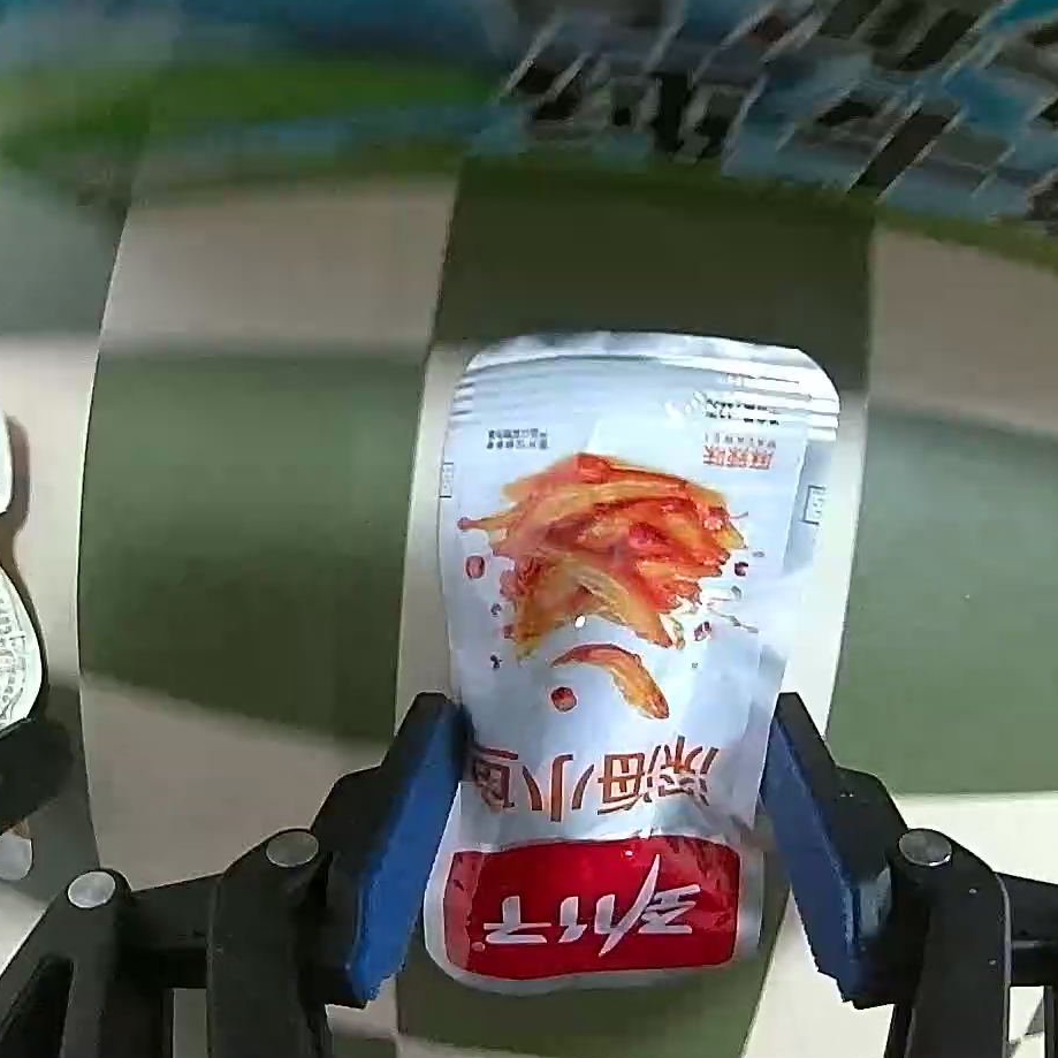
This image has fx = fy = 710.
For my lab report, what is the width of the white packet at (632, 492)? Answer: 5.0 cm.
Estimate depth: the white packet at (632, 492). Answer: 9.9 cm.
